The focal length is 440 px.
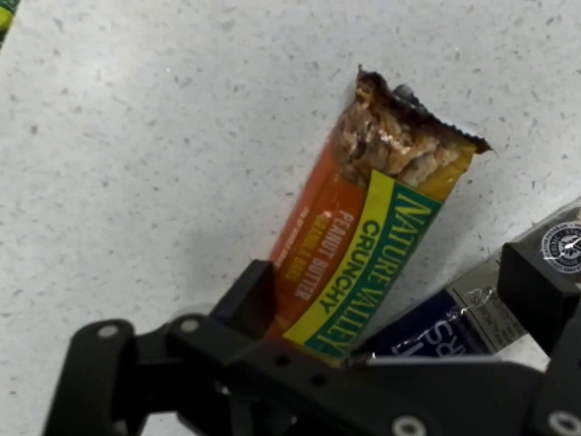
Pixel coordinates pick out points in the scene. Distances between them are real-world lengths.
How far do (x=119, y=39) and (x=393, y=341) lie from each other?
0.486 ft

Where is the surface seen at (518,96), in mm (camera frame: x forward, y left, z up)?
(158, -83, 44)

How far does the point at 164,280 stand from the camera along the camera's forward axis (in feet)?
0.559

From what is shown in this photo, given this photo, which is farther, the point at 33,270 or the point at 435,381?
the point at 33,270

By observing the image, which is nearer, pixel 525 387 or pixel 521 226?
pixel 525 387

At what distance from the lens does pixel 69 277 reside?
0.544ft

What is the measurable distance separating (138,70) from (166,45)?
12 mm

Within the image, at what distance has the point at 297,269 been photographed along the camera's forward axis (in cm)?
14.8

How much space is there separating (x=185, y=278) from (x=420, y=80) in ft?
0.370

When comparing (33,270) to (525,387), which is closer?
(525,387)

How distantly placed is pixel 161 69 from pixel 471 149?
10.1cm

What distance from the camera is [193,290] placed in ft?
0.569

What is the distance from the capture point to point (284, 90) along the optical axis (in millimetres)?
149

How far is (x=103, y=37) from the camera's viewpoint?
13.7cm

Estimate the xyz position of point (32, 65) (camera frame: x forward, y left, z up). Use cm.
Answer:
(13.8, 8.0, 4.7)

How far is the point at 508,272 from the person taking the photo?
0.150 metres

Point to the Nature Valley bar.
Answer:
(361, 242)

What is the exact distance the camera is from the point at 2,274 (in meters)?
0.163
